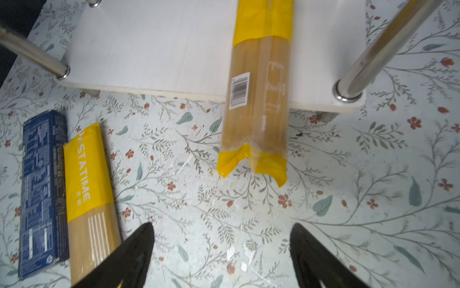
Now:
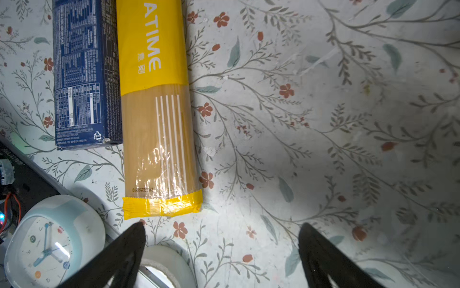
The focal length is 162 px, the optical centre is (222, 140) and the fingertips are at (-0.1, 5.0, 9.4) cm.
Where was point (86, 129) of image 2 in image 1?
[41, 257]
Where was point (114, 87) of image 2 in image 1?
[63, 218]
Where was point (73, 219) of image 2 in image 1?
out of view
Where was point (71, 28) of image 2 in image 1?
[33, 188]
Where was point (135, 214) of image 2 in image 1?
out of view
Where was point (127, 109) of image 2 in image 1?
[71, 231]
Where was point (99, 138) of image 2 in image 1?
[51, 260]
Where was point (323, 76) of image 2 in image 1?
[188, 171]
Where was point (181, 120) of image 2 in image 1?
[106, 228]
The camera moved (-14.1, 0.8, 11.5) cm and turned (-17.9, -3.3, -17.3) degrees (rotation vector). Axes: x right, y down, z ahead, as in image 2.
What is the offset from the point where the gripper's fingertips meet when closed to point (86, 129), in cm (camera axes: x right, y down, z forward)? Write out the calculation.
Same point in image 1: (41, 257)
Lens distortion: small
Without the rotation = (41, 257) rotated by (17.9, 3.3, 17.3) degrees = (62, 143)
Parallax in x = 62 - 86 = -24 px
Pixels from centre = 62 - 222 = -160 px
Depth = (focal length * move right - pixels from centre * move ahead) / parallax = (162 * (-14.1) - (-160) * 11.5) / (-24) = (-2284.2 - (-1840)) / (-24) = -444.2 / (-24) = 18.5 cm
Right of the camera = (x - centre x) * depth / focal length = (86 - 222) * 18.5 / 162 = -15.5 cm
Down from the camera = (y - centre y) * depth / focal length = (129 - 140) * 18.5 / 162 = -1.3 cm
Offset = (right, down, depth) - fingertips = (-15.5, -1.3, 18.5) - (-0.1, 5.0, 9.4) = (-15.4, -6.3, 9.1) cm
Between the fingers? no
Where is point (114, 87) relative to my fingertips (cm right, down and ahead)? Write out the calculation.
Same point in image 1: (63, 218)
Lens distortion: small
Without the rotation = (63, 218) rotated by (17.9, 3.3, 17.3) degrees = (80, 118)
Parallax in x = 80 - 114 = -34 px
Pixels from centre = 80 - 222 = -142 px
Depth = (focal length * move right - pixels from centre * move ahead) / parallax = (162 * (-14.1) - (-142) * 11.5) / (-34) = (-2284.2 - (-1633)) / (-34) = -651.2 / (-34) = 19.2 cm
Right of the camera ≈ -12.9 cm
Down from the camera ≈ -5.8 cm
Offset = (right, down, depth) - fingertips = (-12.9, -5.8, 19.2) - (-0.1, 5.0, 9.4) = (-12.8, -10.8, 9.8) cm
Between the fingers? no
